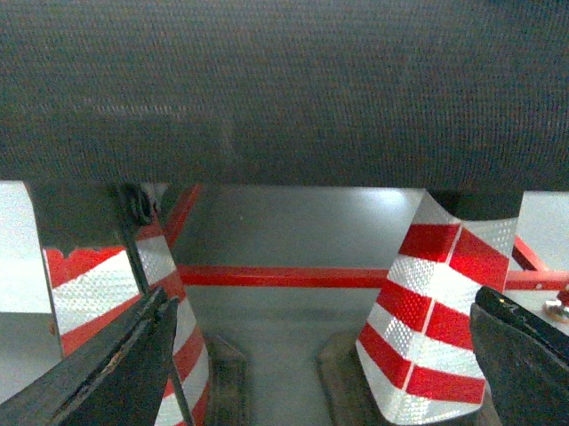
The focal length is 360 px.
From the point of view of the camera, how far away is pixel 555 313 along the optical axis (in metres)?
1.06

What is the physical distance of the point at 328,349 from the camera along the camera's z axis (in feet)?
3.00

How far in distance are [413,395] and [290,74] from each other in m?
0.67

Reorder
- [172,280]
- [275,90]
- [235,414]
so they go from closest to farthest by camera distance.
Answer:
[275,90]
[172,280]
[235,414]

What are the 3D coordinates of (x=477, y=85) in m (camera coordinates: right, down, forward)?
(0.066, -0.049, 0.129)

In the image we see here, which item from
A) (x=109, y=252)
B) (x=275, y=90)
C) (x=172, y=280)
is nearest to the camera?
(x=275, y=90)

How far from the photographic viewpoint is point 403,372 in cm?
62.7

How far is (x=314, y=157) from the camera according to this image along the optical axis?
138 millimetres

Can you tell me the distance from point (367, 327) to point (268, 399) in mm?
284

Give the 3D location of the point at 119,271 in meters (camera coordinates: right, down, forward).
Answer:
(-0.217, 0.062, 0.450)

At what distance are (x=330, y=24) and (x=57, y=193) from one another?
0.39m

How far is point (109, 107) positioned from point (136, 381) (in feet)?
0.31

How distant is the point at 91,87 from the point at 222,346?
818mm

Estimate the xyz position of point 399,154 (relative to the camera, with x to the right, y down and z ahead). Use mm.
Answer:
(41, -26, 139)

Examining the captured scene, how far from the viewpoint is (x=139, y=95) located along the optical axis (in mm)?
126

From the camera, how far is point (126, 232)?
1.430 feet

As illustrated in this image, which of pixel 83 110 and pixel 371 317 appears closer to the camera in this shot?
pixel 83 110

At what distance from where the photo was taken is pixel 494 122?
0.13m

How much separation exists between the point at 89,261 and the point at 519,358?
1.530 feet

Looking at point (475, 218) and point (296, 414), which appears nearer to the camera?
point (475, 218)

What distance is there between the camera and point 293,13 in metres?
0.12

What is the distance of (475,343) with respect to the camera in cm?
10.5

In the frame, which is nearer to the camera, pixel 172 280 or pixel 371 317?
pixel 172 280
